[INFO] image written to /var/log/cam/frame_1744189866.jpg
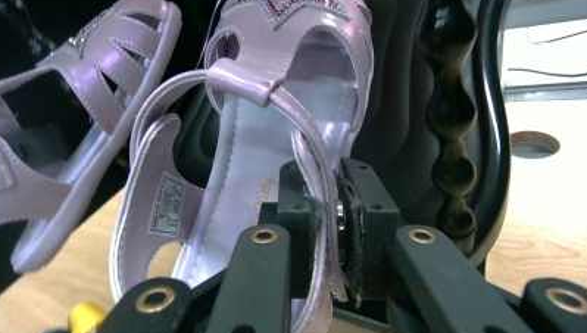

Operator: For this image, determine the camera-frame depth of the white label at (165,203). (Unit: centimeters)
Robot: It's about 13.1 centimetres away.
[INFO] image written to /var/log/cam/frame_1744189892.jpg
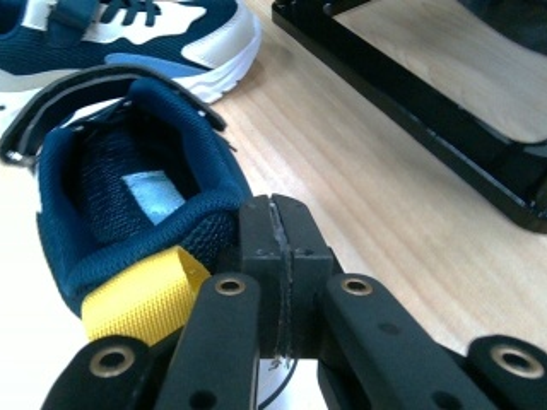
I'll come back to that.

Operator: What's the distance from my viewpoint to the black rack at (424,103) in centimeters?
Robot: The black rack at (424,103) sits about 22.7 centimetres away.
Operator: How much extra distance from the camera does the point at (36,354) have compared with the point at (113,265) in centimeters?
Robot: 7.4 centimetres behind.
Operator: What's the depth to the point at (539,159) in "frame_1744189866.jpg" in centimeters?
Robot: Roughly 30.3 centimetres.
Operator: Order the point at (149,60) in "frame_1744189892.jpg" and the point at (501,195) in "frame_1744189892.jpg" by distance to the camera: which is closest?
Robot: The point at (501,195) in "frame_1744189892.jpg" is nearer.
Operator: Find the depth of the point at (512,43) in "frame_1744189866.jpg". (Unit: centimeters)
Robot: 151.1 centimetres.
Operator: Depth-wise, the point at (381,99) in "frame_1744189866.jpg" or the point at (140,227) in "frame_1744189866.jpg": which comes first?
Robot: the point at (140,227) in "frame_1744189866.jpg"
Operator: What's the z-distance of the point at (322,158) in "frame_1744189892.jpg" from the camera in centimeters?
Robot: Around 22.6 centimetres.
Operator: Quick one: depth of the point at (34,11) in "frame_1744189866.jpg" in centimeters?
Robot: 20.8 centimetres from the camera.
